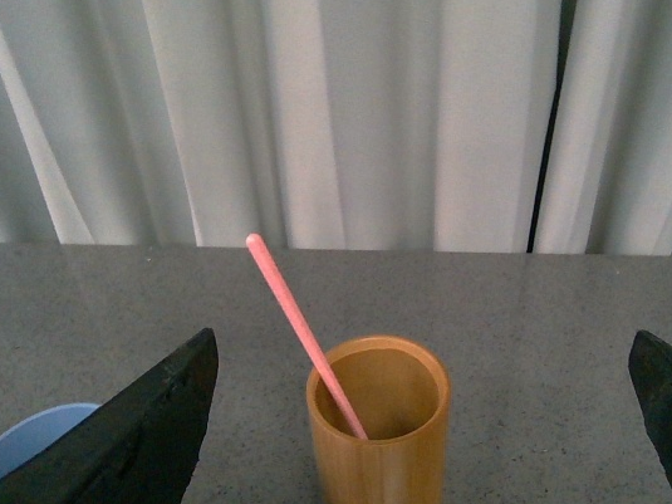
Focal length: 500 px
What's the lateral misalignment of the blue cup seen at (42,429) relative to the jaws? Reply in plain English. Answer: About 19.9 centimetres to the left, I think.
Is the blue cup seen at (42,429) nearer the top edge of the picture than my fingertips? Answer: No.
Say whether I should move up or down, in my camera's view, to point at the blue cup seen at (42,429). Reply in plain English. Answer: Move the hand down.
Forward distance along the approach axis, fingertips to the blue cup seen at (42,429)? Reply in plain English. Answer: Estimated 11.3 centimetres.
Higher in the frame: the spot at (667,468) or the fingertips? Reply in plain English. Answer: The fingertips are higher in the frame.
